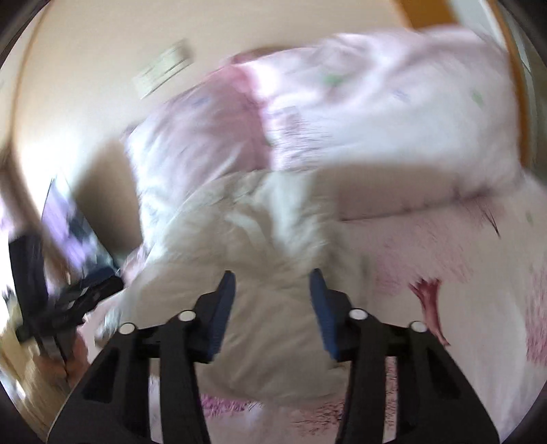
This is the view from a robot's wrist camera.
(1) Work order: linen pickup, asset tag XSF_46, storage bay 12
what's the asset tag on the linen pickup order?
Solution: XSF_46
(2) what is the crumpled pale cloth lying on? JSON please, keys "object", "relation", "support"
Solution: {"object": "crumpled pale cloth", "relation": "on", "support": "bed"}
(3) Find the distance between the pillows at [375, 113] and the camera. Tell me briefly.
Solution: 26.3 centimeters or so.
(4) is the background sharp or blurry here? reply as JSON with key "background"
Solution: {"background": "blurry"}
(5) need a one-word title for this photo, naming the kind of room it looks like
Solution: Bedroom
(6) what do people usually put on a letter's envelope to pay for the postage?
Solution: a stamp
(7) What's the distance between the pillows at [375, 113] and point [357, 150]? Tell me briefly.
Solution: Just about 6.9 centimeters.
